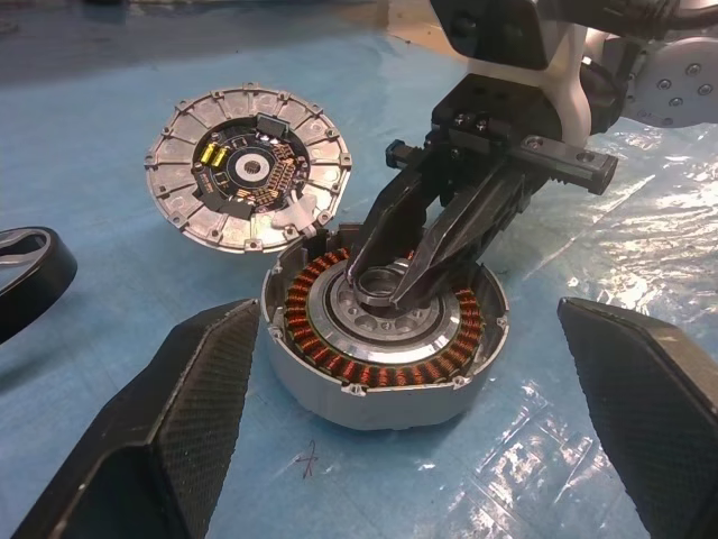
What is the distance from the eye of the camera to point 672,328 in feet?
0.249

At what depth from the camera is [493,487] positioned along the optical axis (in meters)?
0.153

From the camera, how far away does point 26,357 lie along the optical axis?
180mm

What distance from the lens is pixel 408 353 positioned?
6.16 inches

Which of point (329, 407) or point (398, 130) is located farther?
point (398, 130)

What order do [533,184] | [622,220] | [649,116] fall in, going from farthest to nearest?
[622,220] > [649,116] > [533,184]

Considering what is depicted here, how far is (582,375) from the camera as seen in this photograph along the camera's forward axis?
9.1 centimetres

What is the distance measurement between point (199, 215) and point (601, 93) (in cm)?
18.7

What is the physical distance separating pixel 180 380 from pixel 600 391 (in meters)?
0.077

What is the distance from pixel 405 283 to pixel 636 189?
0.842ft

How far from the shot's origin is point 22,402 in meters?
0.165

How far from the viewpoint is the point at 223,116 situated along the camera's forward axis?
214mm

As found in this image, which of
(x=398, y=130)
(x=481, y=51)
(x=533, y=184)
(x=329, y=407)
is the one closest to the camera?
(x=329, y=407)

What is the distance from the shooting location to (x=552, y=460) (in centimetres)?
16.2

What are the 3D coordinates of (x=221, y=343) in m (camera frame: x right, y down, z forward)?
(-0.025, 0.013, 0.080)

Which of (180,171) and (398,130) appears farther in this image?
(398,130)

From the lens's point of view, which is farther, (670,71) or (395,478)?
(670,71)

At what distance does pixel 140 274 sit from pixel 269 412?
0.346ft

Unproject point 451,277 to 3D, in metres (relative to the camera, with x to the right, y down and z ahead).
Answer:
(0.037, 0.002, 0.177)

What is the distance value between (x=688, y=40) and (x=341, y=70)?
35.7 centimetres

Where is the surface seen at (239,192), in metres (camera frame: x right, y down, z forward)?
(-0.055, -0.037, 0.205)

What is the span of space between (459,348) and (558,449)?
5.5 cm

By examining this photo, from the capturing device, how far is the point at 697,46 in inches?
7.49
